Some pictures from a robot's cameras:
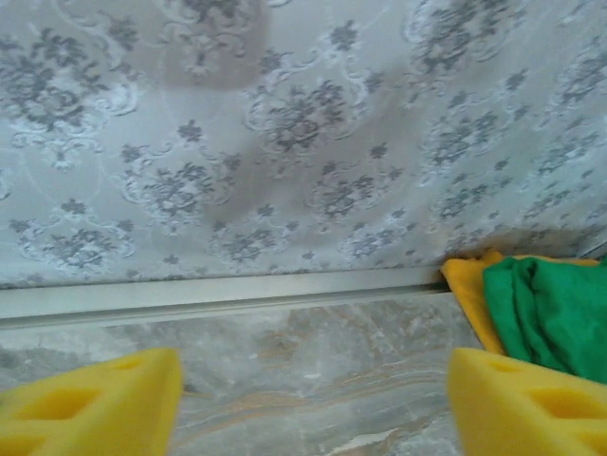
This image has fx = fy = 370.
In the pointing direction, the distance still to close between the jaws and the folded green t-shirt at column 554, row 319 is 202 millimetres.
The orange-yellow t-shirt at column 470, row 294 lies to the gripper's right.
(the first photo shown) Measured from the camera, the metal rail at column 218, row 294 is 303 millimetres away.
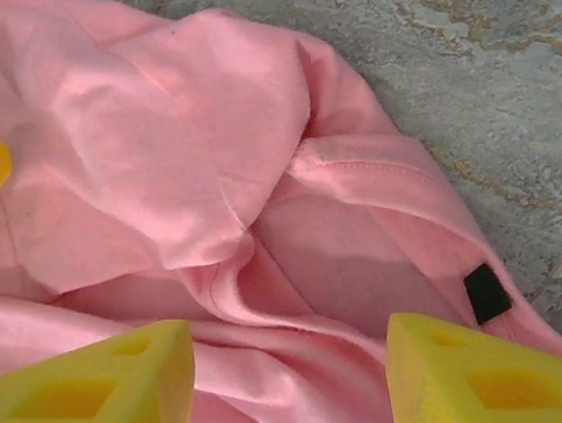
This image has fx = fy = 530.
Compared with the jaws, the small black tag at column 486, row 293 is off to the right.
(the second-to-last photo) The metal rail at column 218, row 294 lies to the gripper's left.
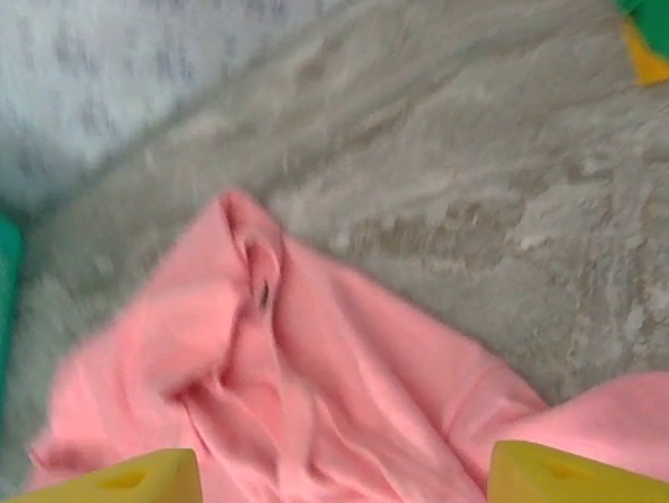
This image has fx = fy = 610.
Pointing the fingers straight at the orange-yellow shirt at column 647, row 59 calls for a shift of 160 millimetres right and 25 millimetres up.
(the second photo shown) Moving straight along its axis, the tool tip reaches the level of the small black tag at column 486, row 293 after 68 millimetres.
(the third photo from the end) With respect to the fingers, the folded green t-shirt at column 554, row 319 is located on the right.
